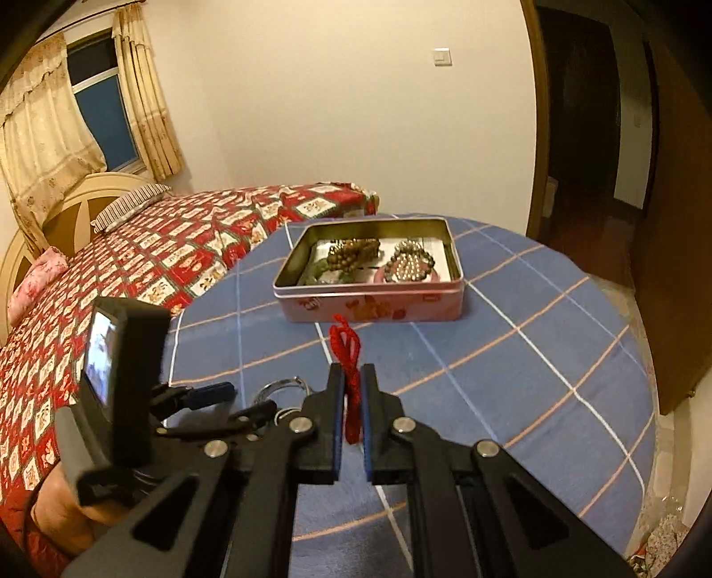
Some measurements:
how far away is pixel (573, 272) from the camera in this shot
10.5 inches.

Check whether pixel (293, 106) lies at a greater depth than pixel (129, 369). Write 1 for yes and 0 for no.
1

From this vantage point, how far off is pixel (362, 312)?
11.0 inches.

